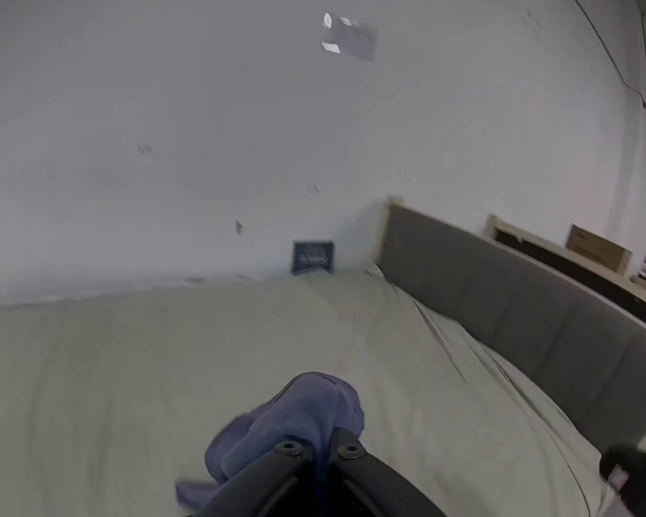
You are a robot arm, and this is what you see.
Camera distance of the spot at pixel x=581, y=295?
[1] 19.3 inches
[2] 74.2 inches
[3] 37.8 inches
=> 1
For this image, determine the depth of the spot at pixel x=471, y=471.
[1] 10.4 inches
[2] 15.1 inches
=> 2
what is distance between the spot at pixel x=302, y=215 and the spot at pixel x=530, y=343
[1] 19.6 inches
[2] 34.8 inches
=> 2
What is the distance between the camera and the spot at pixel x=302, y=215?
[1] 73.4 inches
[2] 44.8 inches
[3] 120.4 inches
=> 2
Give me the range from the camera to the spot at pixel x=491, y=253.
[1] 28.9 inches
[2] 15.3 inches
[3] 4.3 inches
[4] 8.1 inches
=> 1
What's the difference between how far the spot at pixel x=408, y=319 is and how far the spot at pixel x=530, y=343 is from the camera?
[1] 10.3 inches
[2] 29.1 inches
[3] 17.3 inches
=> 1
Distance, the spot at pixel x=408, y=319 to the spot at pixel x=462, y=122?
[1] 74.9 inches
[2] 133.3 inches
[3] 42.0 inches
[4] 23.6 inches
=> 3
